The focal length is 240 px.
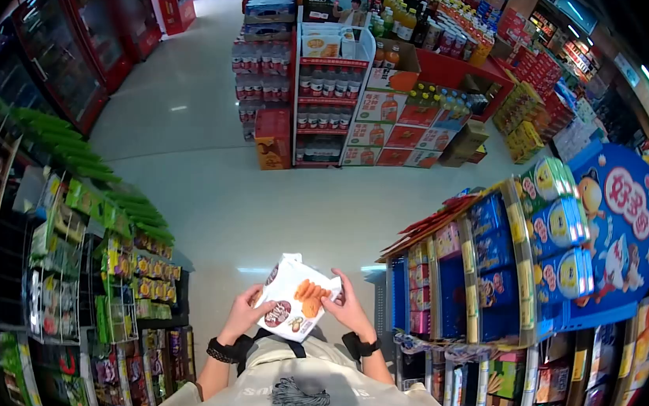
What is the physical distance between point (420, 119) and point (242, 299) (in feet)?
4.93

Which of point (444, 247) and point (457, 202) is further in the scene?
point (444, 247)

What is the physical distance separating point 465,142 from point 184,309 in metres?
2.49

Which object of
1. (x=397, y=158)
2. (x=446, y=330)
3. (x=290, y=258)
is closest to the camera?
(x=290, y=258)

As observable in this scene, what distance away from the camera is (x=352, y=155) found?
5.756 ft

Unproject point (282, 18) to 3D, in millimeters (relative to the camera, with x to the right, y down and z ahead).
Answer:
(-214, -984, 996)

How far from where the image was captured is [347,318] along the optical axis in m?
0.46

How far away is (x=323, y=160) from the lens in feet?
5.74

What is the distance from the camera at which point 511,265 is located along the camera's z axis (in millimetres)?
441

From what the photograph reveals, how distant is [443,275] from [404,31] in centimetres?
127.8

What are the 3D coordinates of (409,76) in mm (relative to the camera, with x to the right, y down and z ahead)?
(461, -680, 1116)

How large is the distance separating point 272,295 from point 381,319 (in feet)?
4.06

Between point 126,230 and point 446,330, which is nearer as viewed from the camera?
point 126,230

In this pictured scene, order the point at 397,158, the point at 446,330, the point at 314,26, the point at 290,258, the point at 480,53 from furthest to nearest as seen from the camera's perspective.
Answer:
the point at 397,158, the point at 480,53, the point at 314,26, the point at 446,330, the point at 290,258

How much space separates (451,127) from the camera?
1562mm

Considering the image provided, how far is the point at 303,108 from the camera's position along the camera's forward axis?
1.32 metres

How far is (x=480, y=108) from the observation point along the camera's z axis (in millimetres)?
1638

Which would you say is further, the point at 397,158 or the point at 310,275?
the point at 397,158

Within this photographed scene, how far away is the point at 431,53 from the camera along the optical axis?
119.8 cm

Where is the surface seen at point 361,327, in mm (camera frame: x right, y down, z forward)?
(79, 259, 454)

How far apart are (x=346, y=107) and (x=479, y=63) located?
3.475 ft

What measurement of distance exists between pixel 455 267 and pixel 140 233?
3.899ft

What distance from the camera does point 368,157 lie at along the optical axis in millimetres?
1816
